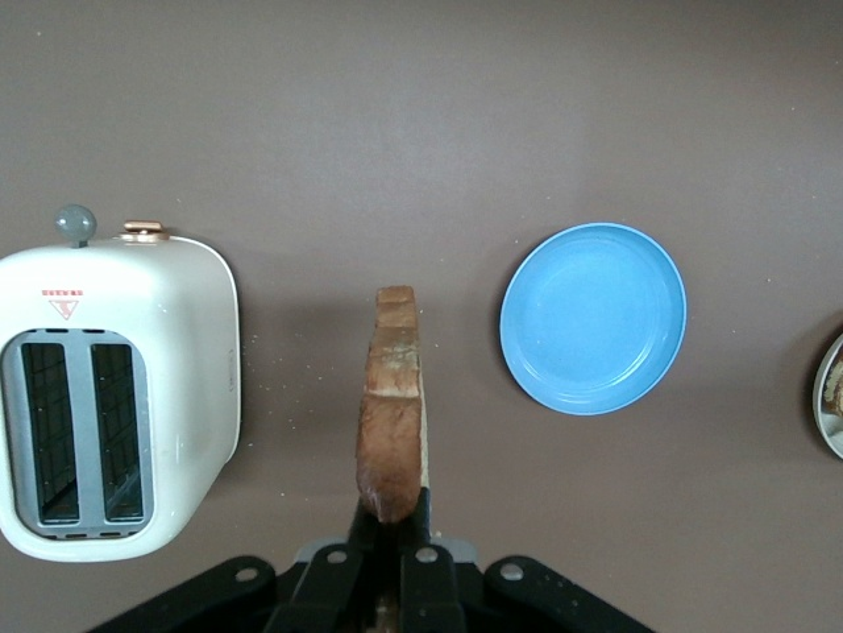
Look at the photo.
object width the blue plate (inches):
8
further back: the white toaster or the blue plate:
blue plate
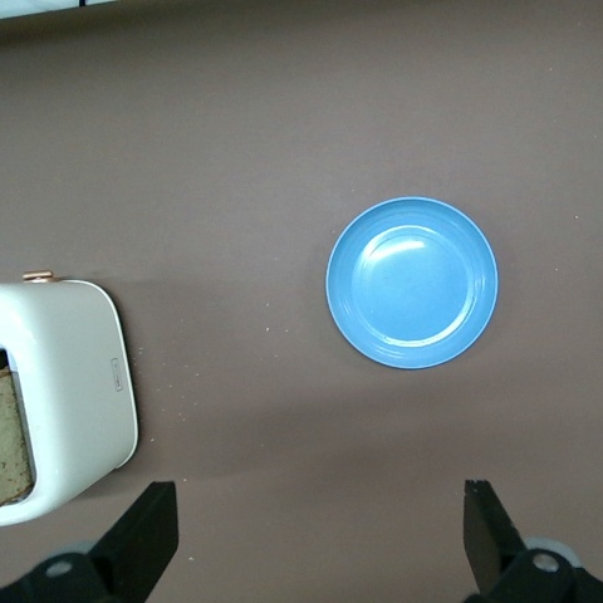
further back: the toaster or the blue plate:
blue plate
